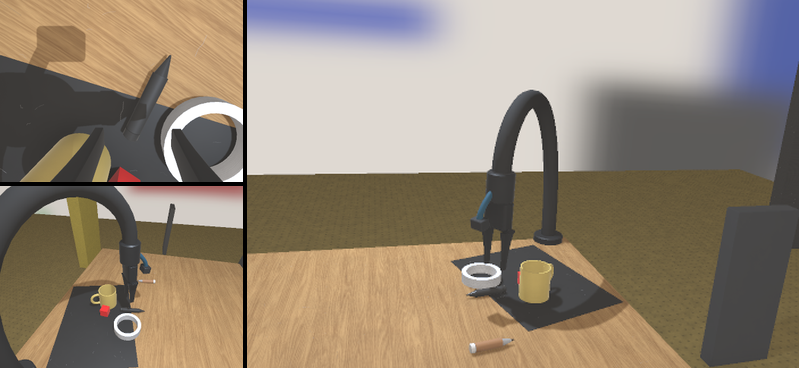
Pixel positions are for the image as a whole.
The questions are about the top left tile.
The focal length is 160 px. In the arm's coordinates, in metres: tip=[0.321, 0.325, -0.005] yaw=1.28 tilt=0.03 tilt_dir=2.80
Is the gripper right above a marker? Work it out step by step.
Marker: pixel (147, 101)
Where the gripper would land: (137, 110)
Error right in the image ≈ 0.010 m
Error up in the image ≈ 0.010 m
Image right, in the arm's axes = (cos(yaw), sin(yaw)) = (cos(1.28), sin(1.28)) = (0.287, 0.958)
Image up, in the arm's axes = (-sin(yaw), cos(yaw)) = (-0.958, 0.287)
Move = error right × image right + error up × image up = 0.010 × (0.287, 0.958) + 0.010 × (-0.958, 0.287) = (-0.007, 0.012) m
New position = tip + move = (0.321, 0.325) + (-0.007, 0.012) = (0.314, 0.337) m
Length of the move = √((-0.007)² + 0.012²) = 0.014 m
Lined up (within 0.02 m)? 0.014 < 0.02, so yes
